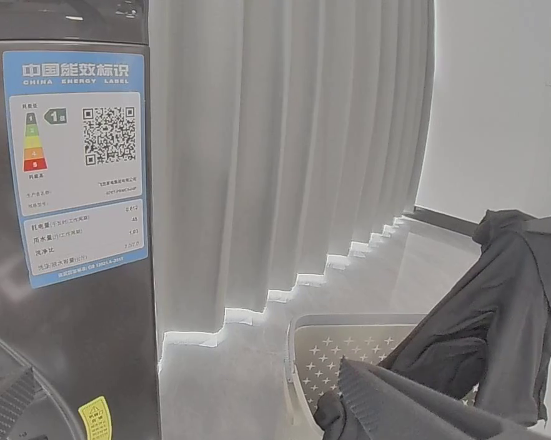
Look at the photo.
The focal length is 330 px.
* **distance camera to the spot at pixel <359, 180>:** 144.0 centimetres
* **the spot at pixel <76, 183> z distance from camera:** 12.8 centimetres
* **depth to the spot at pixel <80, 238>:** 13.7 centimetres
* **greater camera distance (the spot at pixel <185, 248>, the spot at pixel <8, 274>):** The spot at pixel <185, 248>
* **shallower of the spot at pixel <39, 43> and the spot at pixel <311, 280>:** The spot at pixel <39, 43>
